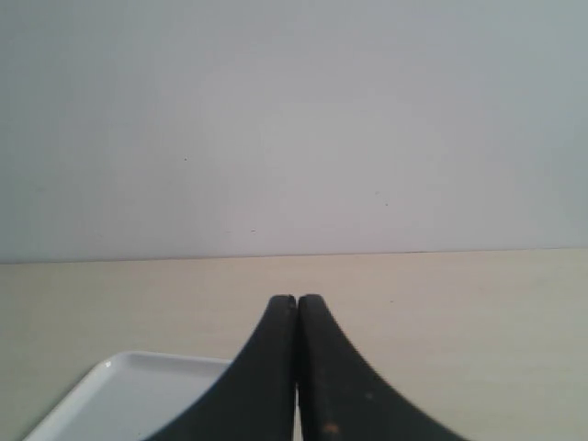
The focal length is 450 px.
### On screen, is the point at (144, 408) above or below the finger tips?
below

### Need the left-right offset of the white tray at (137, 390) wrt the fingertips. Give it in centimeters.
15.0 centimeters to the left

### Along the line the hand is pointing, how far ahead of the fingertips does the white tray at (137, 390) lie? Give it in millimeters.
approximately 253 millimeters

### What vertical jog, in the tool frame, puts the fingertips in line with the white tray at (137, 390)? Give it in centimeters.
25.1 centimeters down

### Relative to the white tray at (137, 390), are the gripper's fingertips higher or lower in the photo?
higher

